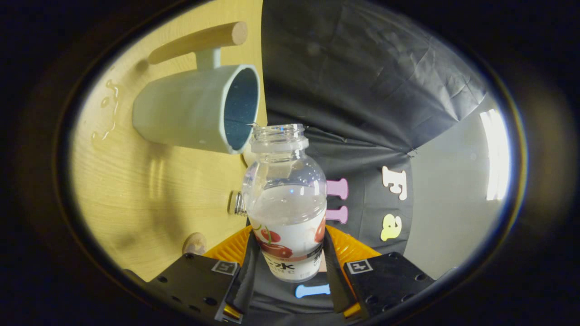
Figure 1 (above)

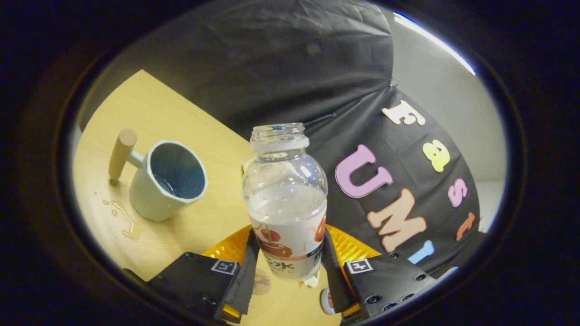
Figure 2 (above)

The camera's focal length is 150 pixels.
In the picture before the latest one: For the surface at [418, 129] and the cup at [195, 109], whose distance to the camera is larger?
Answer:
The surface at [418, 129].
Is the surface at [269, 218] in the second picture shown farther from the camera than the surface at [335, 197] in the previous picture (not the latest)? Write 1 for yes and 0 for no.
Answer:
0
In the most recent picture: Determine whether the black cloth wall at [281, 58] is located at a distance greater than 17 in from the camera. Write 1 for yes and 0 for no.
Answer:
1
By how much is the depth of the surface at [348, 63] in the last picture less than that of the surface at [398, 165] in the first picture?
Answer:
15.9 in.
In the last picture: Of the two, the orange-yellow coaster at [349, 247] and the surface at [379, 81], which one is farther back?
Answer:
The surface at [379, 81].
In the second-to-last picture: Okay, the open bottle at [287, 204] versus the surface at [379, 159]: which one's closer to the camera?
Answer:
The open bottle at [287, 204].
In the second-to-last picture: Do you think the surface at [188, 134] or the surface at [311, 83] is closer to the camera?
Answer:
The surface at [188, 134].
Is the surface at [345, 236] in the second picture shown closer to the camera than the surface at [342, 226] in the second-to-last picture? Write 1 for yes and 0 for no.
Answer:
1
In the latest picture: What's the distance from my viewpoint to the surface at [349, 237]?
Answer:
4.3 in.
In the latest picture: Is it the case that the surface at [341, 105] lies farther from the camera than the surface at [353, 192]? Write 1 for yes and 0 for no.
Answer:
1
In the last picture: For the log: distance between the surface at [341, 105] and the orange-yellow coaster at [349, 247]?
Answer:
47.5 in.
